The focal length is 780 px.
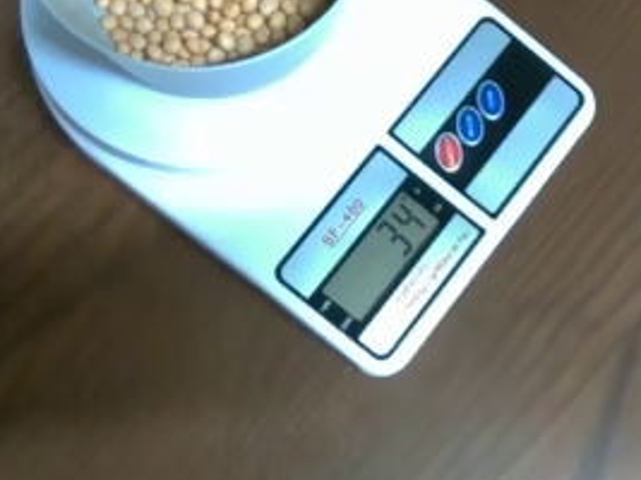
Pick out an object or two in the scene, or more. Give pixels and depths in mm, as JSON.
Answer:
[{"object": "scale", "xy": [411, 193], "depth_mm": 312}]

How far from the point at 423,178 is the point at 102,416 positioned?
15.9 cm

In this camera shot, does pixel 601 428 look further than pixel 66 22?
Yes

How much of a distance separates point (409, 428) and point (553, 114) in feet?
0.47

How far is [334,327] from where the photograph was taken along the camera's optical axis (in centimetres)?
29.8

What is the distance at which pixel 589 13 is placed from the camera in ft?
1.17

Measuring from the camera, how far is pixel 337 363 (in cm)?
31.3

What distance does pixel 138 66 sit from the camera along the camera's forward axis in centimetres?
25.6

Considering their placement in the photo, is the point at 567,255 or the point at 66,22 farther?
the point at 567,255

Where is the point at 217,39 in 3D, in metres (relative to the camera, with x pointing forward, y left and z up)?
(0.297, 0.037, 0.073)

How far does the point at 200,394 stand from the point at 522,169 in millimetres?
159

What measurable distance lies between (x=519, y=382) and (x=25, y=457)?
0.650 feet

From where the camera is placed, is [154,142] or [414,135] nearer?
[154,142]

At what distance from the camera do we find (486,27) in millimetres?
329

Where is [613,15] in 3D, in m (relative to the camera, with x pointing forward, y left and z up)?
(0.355, -0.133, 0.101)

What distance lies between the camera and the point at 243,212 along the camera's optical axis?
0.31 m

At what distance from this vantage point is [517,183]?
317 mm

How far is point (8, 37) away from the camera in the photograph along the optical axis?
35.5cm
